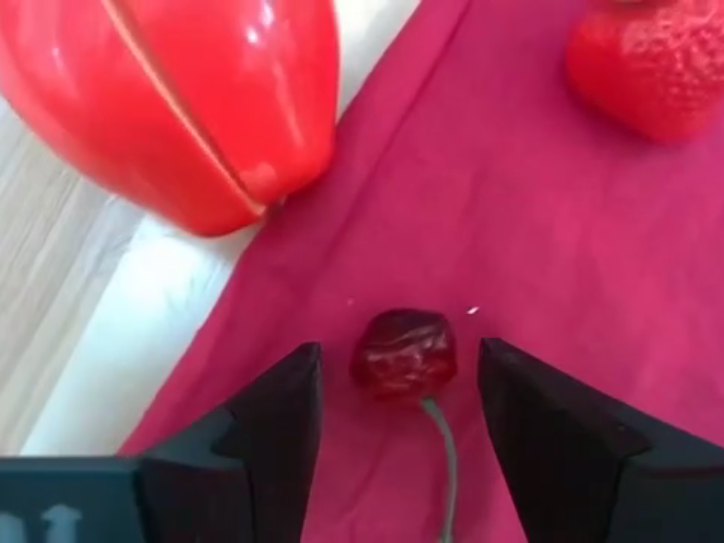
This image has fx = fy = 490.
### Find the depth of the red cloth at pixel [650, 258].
Roughly 127 millimeters from the viewpoint.

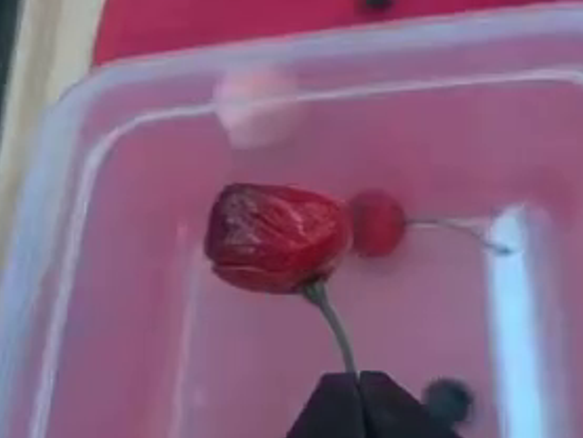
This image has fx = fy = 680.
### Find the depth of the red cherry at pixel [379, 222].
Roughly 225 millimeters from the viewpoint.

